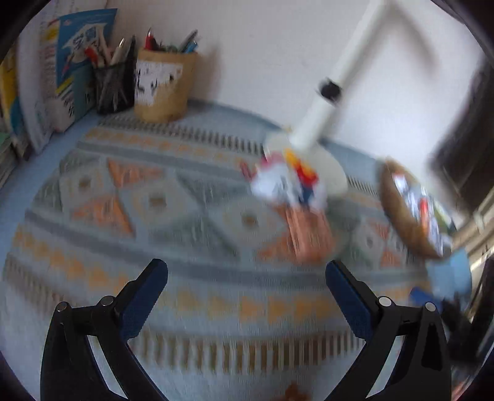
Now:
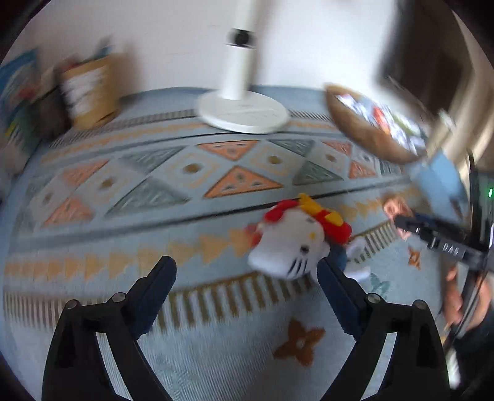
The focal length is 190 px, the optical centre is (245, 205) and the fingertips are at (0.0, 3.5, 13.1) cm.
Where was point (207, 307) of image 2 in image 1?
[230, 361]
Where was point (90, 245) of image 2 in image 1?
[128, 266]
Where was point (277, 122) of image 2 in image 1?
[335, 191]
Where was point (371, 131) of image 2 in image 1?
[412, 223]
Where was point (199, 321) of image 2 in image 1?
[220, 369]
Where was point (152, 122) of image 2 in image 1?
[217, 143]
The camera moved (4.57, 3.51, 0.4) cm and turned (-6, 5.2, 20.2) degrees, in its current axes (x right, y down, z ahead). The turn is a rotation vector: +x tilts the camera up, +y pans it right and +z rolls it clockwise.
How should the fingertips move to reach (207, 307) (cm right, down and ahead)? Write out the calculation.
Match in image 1: (230, 361)
Lens distortion: too large to triangulate
Estimated depth ≈ 12.2 cm
Right of the camera ≈ -2.7 cm
Down from the camera ≈ 7.4 cm
Offset = (right, down, depth) - fingertips = (-2.7, 7.4, 12.2) - (0.0, 3.5, 13.1) = (-2.7, 3.9, -0.9) cm
If I closed now, would that point be between the fingertips? no
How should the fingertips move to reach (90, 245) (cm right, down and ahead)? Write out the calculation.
Match in image 1: (128, 266)
Lens distortion: too large to triangulate
Estimated depth ≈ 12.7 cm
Right of the camera ≈ -14.0 cm
Down from the camera ≈ 3.6 cm
Offset = (right, down, depth) - fingertips = (-14.0, 3.6, 12.7) - (0.0, 3.5, 13.1) = (-14.0, 0.1, -0.4) cm
If I closed now, would that point be between the fingertips? no
